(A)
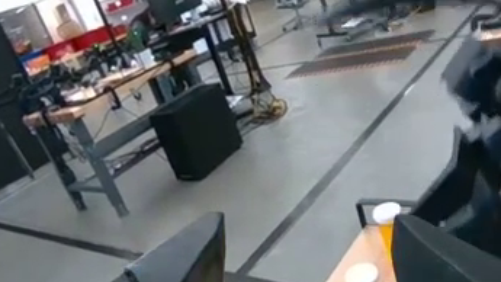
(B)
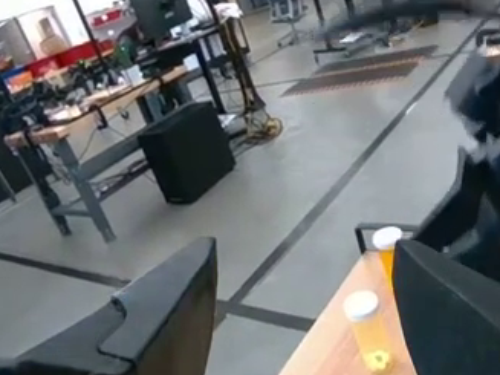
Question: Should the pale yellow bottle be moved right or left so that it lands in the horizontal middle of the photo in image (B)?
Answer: Left.

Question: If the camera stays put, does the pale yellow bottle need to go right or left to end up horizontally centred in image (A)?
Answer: Left.

